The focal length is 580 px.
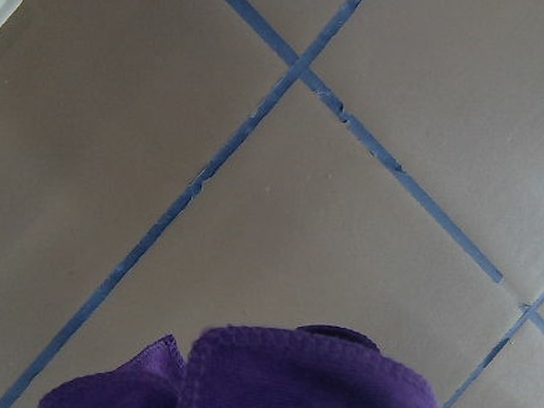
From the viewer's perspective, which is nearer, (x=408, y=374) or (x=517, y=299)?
(x=408, y=374)

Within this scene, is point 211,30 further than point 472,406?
No

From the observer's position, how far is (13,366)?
0.399m

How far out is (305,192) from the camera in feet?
1.452

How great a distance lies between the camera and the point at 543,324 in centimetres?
64.1

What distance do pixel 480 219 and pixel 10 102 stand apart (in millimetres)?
404

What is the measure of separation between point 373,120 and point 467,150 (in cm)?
10.4

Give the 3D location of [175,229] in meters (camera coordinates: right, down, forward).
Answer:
(-0.068, 0.018, 0.409)

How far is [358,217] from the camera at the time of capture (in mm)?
474

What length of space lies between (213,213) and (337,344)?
249 mm

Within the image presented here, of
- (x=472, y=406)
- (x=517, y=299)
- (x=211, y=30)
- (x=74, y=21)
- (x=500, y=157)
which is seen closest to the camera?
(x=74, y=21)

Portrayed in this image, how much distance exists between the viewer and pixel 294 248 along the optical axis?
0.460 metres

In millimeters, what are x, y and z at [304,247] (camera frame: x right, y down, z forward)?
(26, 34, 464)

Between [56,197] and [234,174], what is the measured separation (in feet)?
0.392

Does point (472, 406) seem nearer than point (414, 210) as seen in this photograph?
No

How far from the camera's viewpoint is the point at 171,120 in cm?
37.7

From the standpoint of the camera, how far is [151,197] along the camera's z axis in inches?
15.43

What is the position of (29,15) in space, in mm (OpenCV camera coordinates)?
(-135, -105, 319)

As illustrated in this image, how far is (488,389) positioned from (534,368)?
0.066m

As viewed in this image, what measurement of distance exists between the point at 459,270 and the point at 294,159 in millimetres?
223

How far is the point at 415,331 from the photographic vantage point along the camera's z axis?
21.96 inches

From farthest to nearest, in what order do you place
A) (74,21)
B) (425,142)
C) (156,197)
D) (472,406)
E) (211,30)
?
(472,406) > (425,142) > (156,197) > (211,30) > (74,21)

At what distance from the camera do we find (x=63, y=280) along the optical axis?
389 millimetres
